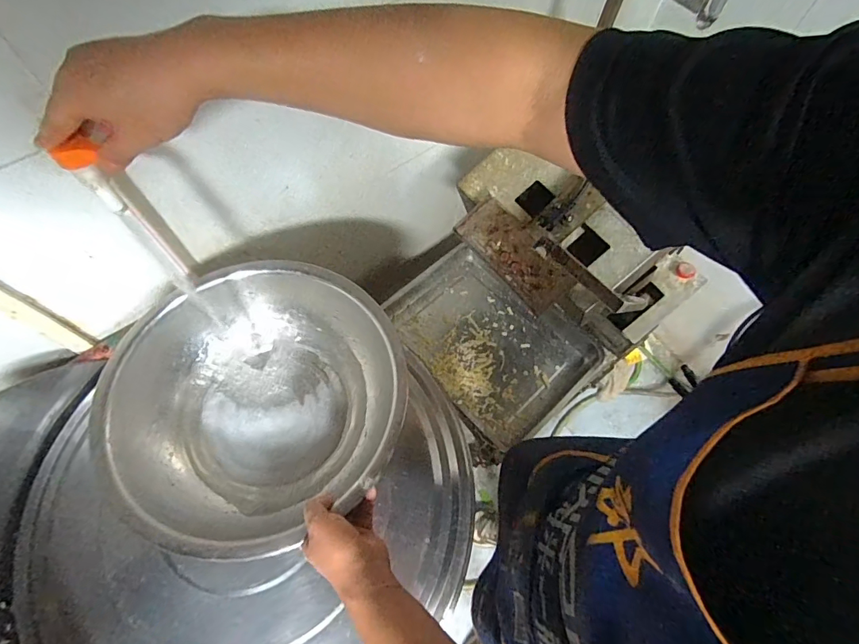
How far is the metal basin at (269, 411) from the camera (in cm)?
60.9
